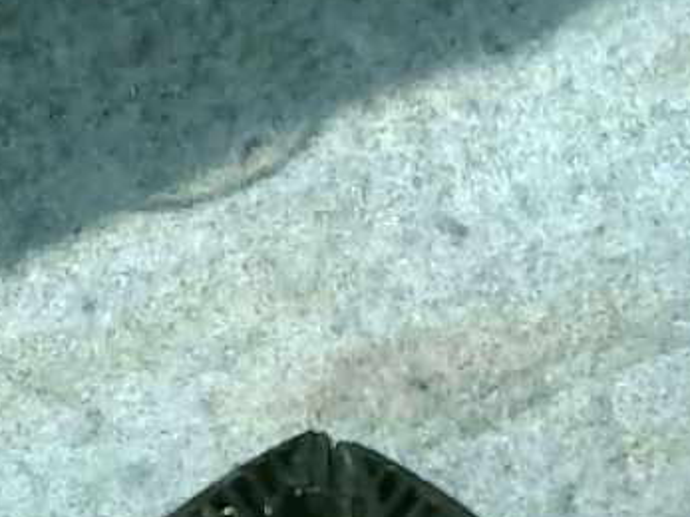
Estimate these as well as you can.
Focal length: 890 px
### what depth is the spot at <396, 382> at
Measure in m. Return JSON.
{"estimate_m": 0.189}

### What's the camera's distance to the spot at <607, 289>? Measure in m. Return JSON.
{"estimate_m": 0.183}

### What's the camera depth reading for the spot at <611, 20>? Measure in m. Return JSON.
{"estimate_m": 0.205}

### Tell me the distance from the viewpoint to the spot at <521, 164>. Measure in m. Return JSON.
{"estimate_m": 0.198}

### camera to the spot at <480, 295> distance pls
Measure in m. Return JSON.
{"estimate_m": 0.190}

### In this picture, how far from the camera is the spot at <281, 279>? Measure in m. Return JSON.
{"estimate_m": 0.203}

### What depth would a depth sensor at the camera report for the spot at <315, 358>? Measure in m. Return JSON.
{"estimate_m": 0.195}

